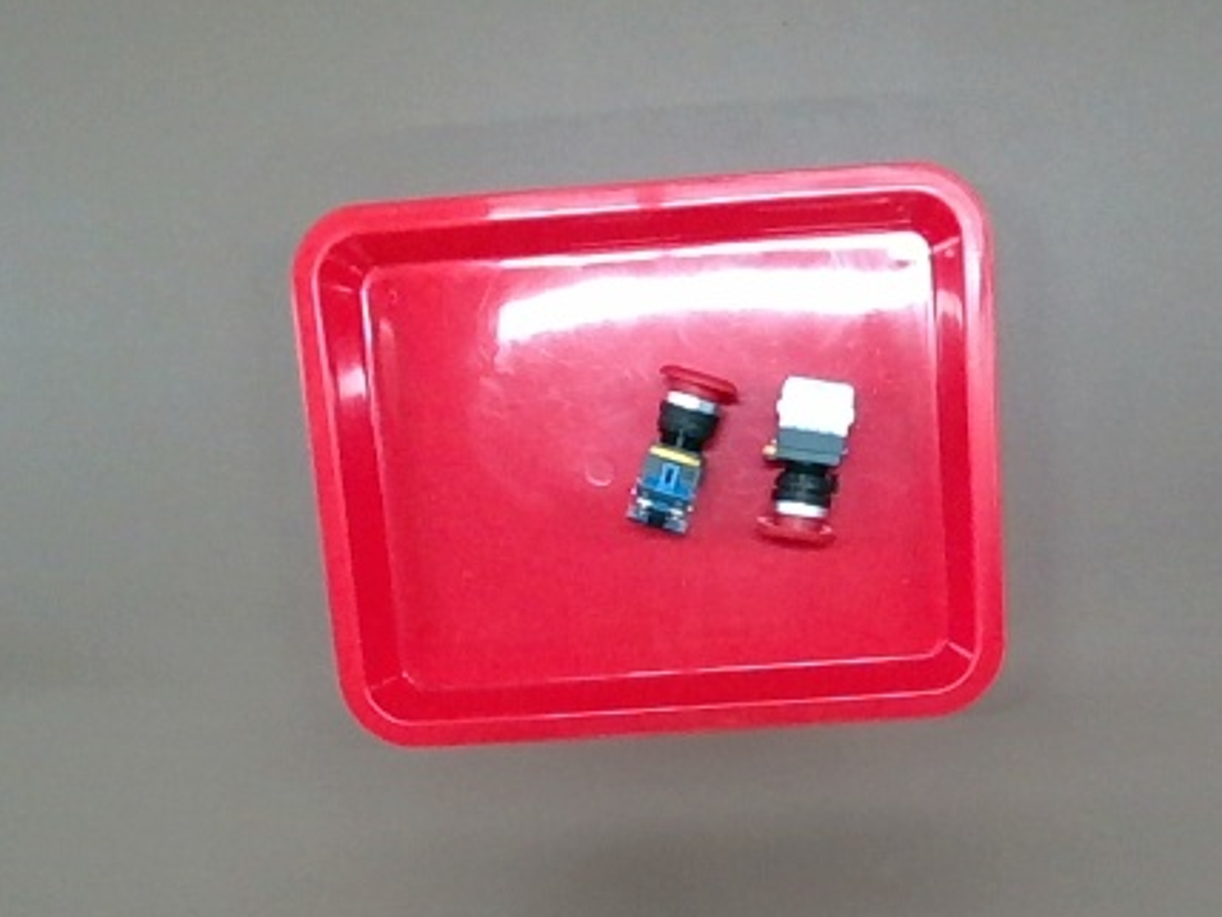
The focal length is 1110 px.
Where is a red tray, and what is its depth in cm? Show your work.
Location: (372, 638)
Edges: (315, 477), (1001, 435)
Apparent span = √((1001 − 315)² + (477 − 435)²) = 687 px
Physical span ≈ 33.3 cm
Depth = focal length × physical span / apparent span = 1110 × 33.3 / 687 = 53.8 cm
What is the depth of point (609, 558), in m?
0.569
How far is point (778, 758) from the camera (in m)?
0.585
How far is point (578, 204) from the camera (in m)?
0.517
